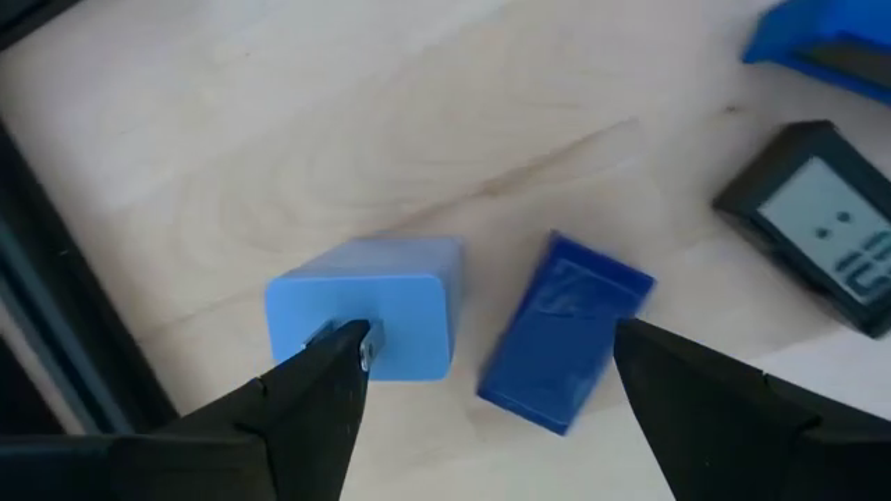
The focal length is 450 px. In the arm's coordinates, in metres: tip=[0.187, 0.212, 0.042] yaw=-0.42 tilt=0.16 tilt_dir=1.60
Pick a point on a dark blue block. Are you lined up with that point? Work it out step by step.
Dark blue block: pixel (565, 331)
Going straight down, the gripper lands at: (489, 281)
Error right in the picture ~ 0.025 m
Error up in the picture ~ -0.013 m
Picture right, in the arm's axes = (cos(yaw), sin(yaw)) = (cos(-0.42), sin(-0.42)) = (0.913, -0.408)
Picture up, in the arm's axes = (-sin(yaw), cos(yaw)) = (0.408, 0.913)
Move = error right * picture right + error up * picture up = 0.025 * (0.913, -0.408) + (-0.013) * (0.408, 0.913) = (0.018, -0.022) m
Goal = tip + move = (0.187, 0.212) + (0.018, -0.022) = (0.205, 0.190) m
Distance to move = sqrt(0.018**2 + (-0.022)**2) = 0.028 m
Lined up (within 0.02 m)? 0.028 >= 0.02, so no
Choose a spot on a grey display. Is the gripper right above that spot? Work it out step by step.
Grey display: pixel (823, 221)
Going straight down, the gripper lands at: (489, 281)
Error right in the picture ~ 0.097 m
Error up in the picture ~ 0.024 m
Picture right, in the arm's axes = (cos(yaw), sin(yaw)) = (cos(-0.42), sin(-0.42)) = (0.913, -0.408)
Picture up, in the arm's axes = (-sin(yaw), cos(yaw)) = (0.408, 0.913)
Move = error right * picture right + error up * picture up = 0.097 * (0.913, -0.408) + 0.024 * (0.408, 0.913) = (0.098, -0.018) m
Goal = tip + move = (0.187, 0.212) + (0.098, -0.018) = (0.285, 0.194) m
Distance to move = sqrt(0.098**2 + (-0.018)**2) = 0.100 m
Lined up (within 0.02 m)? 0.100 >= 0.02, so no
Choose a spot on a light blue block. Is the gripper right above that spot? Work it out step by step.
Light blue block: pixel (371, 309)
Going straight down, the gripper lands at: (489, 281)
Error right in the picture ~ -0.028 m
Error up in the picture ~ 0.006 m, ignoring height (the point only appears below the landing spot because of the viewpoint)
Picture right, in the arm's axes = (cos(yaw), sin(yaw)) = (cos(-0.42), sin(-0.42)) = (0.913, -0.408)
Picture up, in the arm's axes = (-sin(yaw), cos(yaw)) = (0.408, 0.913)
Move = error right * picture right + error up * picture up = -0.028 * (0.913, -0.408) + 0.006 * (0.408, 0.913) = (-0.023, 0.017) m
Goal = tip + move = (0.187, 0.212) + (-0.023, 0.017) = (0.164, 0.229) m
Distance to move = sqrt((-0.023)**2 + 0.017**2) = 0.029 m
Lined up (within 0.02 m)? 0.029 >= 0.02, so no
